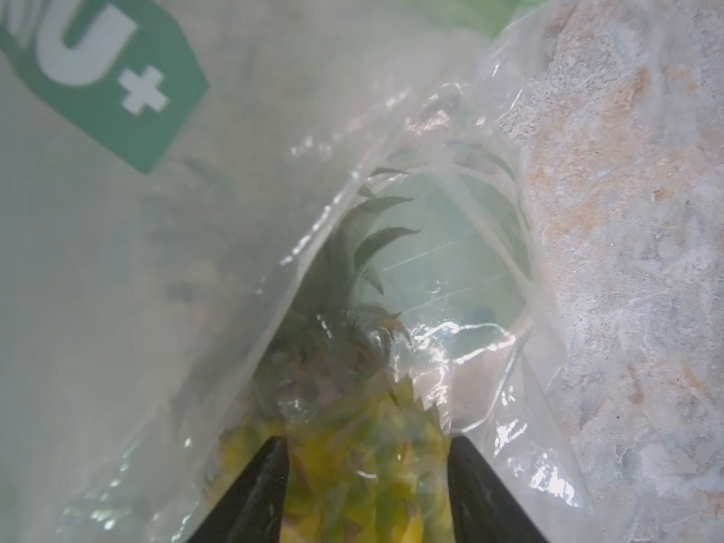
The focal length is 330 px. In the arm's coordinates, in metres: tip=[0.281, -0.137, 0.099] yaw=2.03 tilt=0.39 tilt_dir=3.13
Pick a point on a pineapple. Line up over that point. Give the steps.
Pineapple: at (362, 491)
Spot straight below the gripper: (342, 339)
Offset right in the picture ≈ -0.002 m
Offset up in the picture ≈ -0.013 m
Picture right, in the arm's axes = (cos(yaw), sin(yaw)) = (cos(2.03), sin(2.03)) = (-0.443, 0.896)
Picture up, in the arm's axes = (-sin(yaw), cos(yaw)) = (-0.896, -0.443)
Move = offset right × picture right + offset up × picture up = -0.002 × (-0.443, 0.896) + (-0.013) × (-0.896, -0.443) = (0.013, 0.004) m
Goal = tip + move = (0.281, -0.137) + (0.013, 0.004) = (0.294, -0.133) m
Length of the move = √(0.013² + 0.004²) = 0.014 m
Lined up before moving (within 0.02 m)? 0.014 < 0.02, so yes
